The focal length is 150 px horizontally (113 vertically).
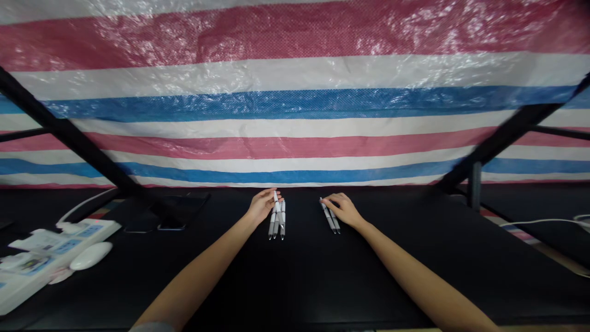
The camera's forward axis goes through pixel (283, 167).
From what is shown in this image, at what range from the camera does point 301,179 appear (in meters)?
0.45

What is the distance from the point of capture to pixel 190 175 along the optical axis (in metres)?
0.46

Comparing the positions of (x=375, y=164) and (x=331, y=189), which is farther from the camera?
(x=331, y=189)

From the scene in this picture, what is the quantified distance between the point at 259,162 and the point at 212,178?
18.8 cm

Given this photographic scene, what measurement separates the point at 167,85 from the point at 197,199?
1.343 ft

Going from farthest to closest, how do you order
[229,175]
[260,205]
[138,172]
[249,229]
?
1. [138,172]
2. [229,175]
3. [260,205]
4. [249,229]

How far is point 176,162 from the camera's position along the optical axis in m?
0.41

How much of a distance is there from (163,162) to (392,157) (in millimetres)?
652

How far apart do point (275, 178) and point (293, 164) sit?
0.307 feet

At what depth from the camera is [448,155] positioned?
44.4cm

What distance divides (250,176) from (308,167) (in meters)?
0.18

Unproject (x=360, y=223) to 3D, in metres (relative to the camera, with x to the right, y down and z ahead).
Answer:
(0.186, 0.180, 0.350)

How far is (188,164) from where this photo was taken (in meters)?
0.41

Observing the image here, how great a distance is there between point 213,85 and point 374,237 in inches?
20.26

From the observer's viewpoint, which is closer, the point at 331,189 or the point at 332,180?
the point at 332,180

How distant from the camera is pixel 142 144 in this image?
36.8cm

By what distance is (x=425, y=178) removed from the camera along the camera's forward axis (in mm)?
518

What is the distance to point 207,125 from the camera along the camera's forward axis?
354 millimetres

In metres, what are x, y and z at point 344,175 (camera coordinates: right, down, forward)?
(0.182, 0.035, 0.436)

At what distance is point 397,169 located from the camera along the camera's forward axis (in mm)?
451

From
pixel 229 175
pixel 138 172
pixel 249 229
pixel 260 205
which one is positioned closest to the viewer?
pixel 249 229

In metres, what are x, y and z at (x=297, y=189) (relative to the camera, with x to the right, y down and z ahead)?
(0.052, 0.114, 0.543)

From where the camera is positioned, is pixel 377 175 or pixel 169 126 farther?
pixel 377 175
